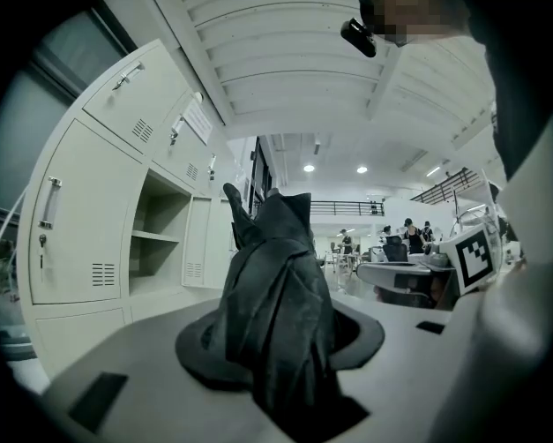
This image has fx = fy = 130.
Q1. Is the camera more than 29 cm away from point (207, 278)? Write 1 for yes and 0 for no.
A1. 1

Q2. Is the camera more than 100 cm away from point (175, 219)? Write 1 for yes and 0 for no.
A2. 0

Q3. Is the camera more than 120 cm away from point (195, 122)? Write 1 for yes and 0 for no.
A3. 0

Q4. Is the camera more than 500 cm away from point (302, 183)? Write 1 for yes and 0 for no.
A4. 1

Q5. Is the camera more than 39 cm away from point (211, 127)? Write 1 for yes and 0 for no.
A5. 1

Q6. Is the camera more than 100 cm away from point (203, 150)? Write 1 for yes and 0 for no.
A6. 0

